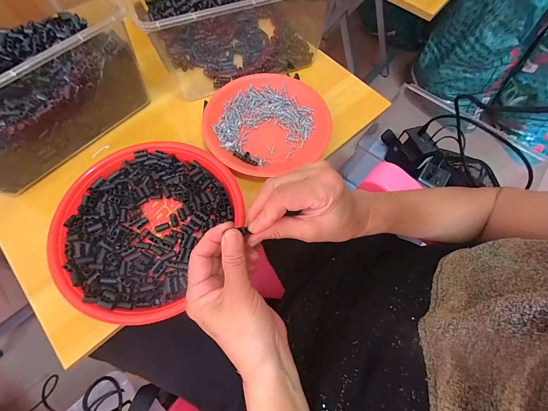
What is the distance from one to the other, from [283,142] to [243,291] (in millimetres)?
271

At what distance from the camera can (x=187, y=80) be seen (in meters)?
0.46

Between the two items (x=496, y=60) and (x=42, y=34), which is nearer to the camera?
(x=42, y=34)

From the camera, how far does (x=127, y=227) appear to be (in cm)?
35.2

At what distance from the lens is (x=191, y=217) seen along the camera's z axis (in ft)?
1.18

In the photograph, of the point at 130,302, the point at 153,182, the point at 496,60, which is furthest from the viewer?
the point at 496,60

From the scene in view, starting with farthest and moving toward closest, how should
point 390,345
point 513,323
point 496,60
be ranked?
point 496,60 > point 390,345 > point 513,323

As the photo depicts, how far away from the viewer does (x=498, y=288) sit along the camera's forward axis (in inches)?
8.65

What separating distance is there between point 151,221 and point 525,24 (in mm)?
962

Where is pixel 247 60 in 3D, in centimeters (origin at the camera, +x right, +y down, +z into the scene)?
(-4.8, -26.2, 47.4)

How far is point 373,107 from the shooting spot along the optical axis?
18.51 inches

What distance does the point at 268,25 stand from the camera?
0.53 meters

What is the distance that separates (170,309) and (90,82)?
31.1cm

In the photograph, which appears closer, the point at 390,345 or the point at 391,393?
the point at 391,393

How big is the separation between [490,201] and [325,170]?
223 millimetres

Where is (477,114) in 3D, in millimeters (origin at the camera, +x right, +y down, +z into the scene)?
(750, -334, 964)

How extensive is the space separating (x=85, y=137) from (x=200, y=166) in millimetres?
180

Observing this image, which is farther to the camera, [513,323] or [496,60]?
[496,60]

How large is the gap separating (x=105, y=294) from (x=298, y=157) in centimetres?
30.9

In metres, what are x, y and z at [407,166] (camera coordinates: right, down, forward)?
(0.309, -0.091, 0.605)

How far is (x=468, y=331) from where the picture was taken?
7.88 inches

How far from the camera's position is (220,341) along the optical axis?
0.694 feet

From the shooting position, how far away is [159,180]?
0.37 metres
